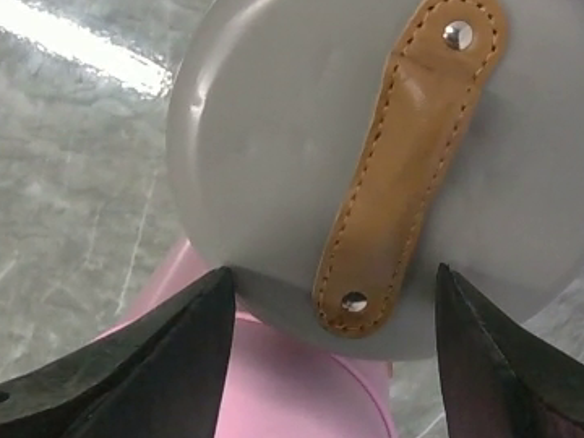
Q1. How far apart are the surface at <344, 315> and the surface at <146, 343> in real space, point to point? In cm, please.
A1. 6.0

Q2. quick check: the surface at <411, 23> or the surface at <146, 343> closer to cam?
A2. surface at <146, 343>

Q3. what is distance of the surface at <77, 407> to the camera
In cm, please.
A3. 7.6

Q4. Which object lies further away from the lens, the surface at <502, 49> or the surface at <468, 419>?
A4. surface at <502, 49>

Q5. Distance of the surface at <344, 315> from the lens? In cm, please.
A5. 14.9

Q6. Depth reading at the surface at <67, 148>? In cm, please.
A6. 32.4

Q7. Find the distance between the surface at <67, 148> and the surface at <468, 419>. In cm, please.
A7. 27.0

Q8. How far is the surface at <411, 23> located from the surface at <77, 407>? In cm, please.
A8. 9.1

